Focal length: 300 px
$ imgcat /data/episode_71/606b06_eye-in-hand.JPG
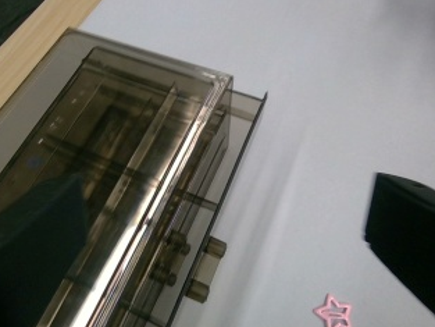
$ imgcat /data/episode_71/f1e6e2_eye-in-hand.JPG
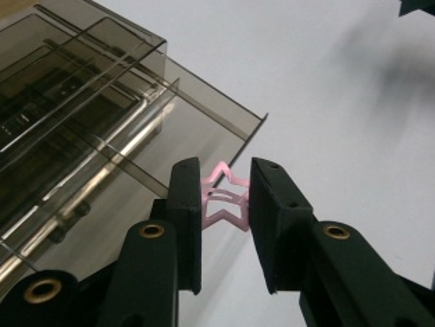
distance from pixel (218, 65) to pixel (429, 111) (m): 0.266
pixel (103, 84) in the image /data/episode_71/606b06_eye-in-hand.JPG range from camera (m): 0.221
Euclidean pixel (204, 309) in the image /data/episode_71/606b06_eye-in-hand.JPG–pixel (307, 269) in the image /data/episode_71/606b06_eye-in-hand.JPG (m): 0.090
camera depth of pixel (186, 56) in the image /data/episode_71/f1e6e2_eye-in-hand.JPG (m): 0.353
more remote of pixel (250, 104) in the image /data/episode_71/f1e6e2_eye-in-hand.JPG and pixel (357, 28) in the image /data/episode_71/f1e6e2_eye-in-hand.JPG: pixel (357, 28) in the image /data/episode_71/f1e6e2_eye-in-hand.JPG
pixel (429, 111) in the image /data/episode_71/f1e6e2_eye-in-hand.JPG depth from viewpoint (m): 0.388
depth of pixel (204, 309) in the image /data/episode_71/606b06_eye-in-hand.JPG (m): 0.239
